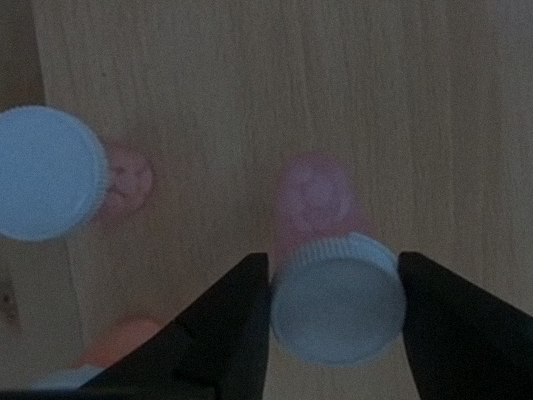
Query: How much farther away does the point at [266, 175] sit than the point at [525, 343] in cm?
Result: 10
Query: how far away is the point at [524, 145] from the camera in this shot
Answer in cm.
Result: 17
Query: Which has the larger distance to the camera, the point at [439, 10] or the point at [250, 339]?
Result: point at [439, 10]
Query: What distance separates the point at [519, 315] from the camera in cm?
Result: 8
